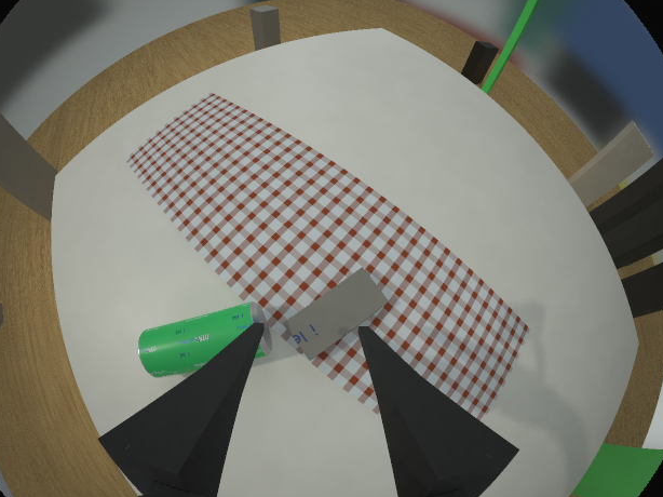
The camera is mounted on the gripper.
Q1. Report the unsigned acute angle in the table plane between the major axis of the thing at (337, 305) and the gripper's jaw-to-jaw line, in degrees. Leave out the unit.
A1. 37

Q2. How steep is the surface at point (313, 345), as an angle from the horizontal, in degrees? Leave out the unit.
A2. 0

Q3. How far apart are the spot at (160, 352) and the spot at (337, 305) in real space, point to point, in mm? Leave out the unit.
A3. 178

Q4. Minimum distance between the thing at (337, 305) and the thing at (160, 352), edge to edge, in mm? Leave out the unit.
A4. 17

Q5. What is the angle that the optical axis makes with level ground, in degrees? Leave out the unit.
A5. 69

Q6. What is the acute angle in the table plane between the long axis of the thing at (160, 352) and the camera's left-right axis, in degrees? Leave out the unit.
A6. 18

